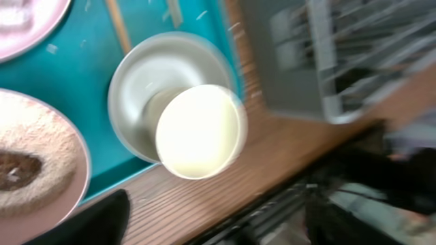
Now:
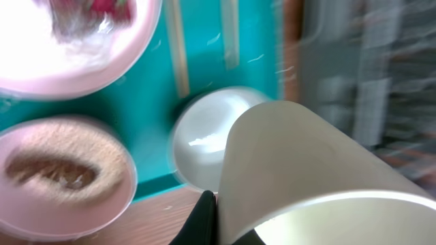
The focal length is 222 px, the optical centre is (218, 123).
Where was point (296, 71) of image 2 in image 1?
[243, 26]
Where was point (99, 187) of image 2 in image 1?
[47, 181]
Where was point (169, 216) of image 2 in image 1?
[145, 210]
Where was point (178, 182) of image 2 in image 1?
[147, 163]
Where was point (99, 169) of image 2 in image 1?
[44, 157]
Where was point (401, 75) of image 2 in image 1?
[340, 22]
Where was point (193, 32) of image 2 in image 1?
out of view
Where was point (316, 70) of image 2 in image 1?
[262, 16]
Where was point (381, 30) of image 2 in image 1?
out of view
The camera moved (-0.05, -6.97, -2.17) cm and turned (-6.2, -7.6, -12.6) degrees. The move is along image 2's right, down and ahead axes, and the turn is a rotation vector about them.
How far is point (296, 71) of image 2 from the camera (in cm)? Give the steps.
Same point in image 1: (243, 26)
Lens distortion: small
Corrected for the turn = (243, 26) rotated by (6.2, 7.6, 12.6) degrees = (301, 4)
Disparity in y = 4 − 71 = -67 px
Pixels from centre = 4 − 123 = -119 px
Depth = (focal length × move down − pixels from centre × move ahead) / disparity = (222 × (-6.97) − (-119) × (-2.17)) / (-67) = (-1547.34 − 258.23) / (-67) = -1805.57 / (-67) = 26.9 cm
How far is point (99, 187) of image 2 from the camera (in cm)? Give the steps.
Same point in image 1: (47, 181)
Lens distortion: small
Corrected for the turn = (47, 181) rotated by (6.2, 7.6, 12.6) degrees = (86, 121)
Disparity in y = 121 − 187 = -66 px
Pixels from centre = 121 − 123 = -2 px
Depth = (focal length × move down − pixels from centre × move ahead) / disparity = (222 × (-6.97) − (-2) × (-2.17)) / (-66) = (-1547.34 − 4.34) / (-66) = -1551.68 / (-66) = 23.5 cm
